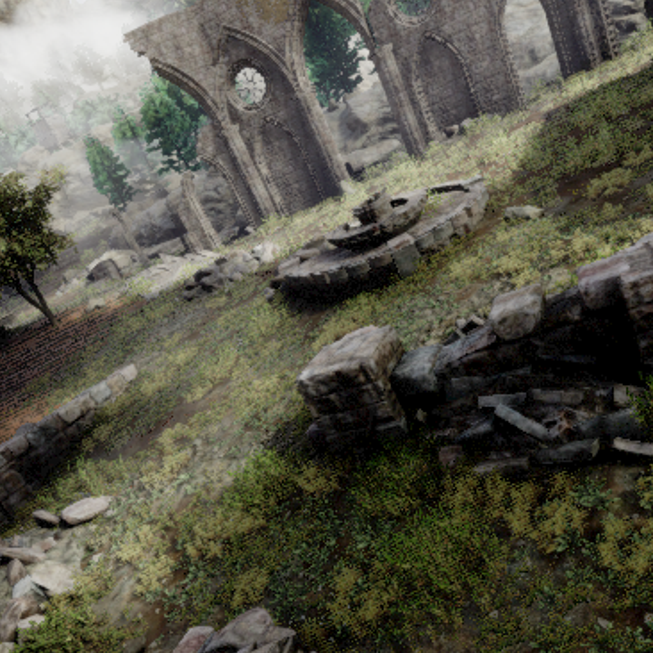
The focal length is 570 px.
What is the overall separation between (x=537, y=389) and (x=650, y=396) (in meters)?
1.31

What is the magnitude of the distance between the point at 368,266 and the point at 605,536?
9.77 meters

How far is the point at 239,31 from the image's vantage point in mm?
26958

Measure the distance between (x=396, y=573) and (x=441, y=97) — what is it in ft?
78.7

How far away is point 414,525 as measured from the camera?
6.56 meters

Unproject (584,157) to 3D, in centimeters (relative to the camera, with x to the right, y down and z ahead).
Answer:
(668, -430, 1462)

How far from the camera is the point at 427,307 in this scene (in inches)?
481

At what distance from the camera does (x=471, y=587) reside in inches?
224

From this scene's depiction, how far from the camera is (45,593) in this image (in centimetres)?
965

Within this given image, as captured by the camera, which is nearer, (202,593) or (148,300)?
(202,593)

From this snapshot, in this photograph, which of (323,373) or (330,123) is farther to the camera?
(330,123)

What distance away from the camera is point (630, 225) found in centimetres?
1071

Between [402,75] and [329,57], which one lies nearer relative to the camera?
[402,75]

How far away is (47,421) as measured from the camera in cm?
1511

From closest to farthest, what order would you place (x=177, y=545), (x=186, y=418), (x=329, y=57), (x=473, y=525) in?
(x=473, y=525), (x=177, y=545), (x=186, y=418), (x=329, y=57)

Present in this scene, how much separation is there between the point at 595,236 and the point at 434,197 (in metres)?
6.18

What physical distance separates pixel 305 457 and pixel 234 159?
22087mm

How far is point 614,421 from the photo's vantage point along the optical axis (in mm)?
6357

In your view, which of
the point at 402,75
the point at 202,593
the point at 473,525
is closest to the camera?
the point at 473,525

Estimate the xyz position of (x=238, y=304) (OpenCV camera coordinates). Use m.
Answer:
(-2.83, -0.66, 19.51)

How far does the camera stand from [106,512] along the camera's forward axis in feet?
37.4

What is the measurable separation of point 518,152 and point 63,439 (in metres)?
15.1

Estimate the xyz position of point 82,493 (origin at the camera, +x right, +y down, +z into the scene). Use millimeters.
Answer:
(-5081, 3569, 12309)
